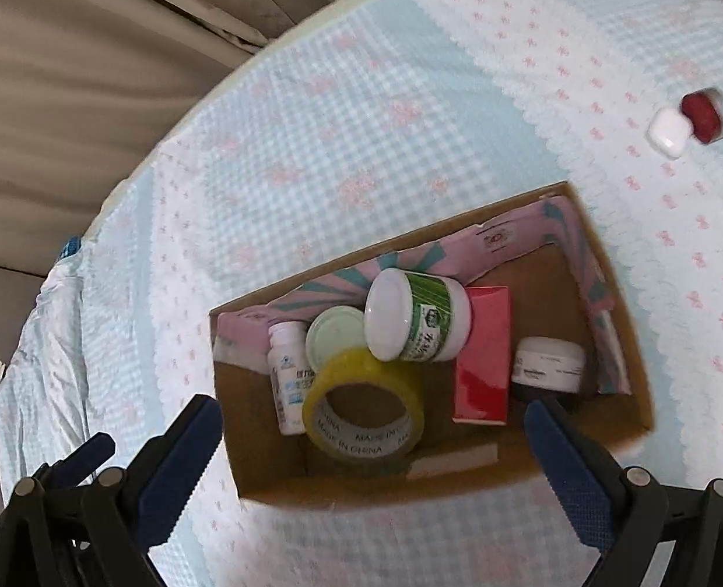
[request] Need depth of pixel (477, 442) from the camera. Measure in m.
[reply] 0.25
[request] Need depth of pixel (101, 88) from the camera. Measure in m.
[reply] 0.49
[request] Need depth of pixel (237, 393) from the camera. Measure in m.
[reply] 0.30
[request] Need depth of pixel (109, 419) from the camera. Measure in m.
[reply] 0.55
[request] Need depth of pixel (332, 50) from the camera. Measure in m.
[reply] 0.44
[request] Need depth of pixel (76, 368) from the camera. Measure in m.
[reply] 0.62
